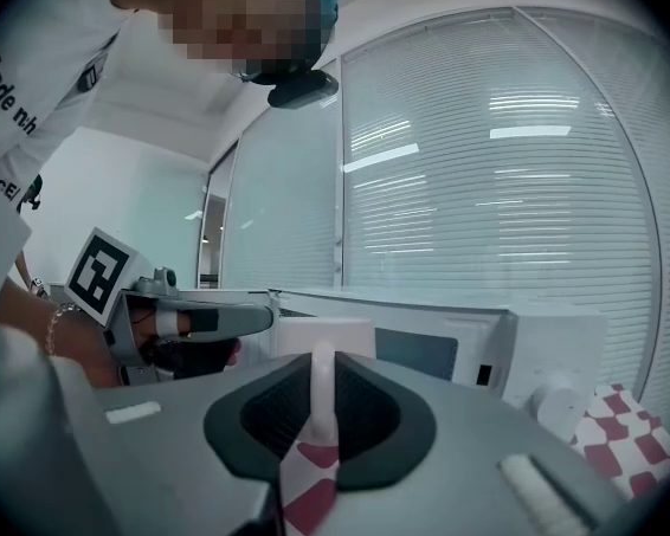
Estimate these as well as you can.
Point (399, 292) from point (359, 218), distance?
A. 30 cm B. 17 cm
A

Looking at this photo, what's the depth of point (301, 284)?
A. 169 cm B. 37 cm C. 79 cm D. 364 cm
C

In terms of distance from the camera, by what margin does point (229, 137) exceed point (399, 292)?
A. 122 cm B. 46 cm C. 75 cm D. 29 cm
A

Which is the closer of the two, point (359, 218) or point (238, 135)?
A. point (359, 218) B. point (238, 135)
A

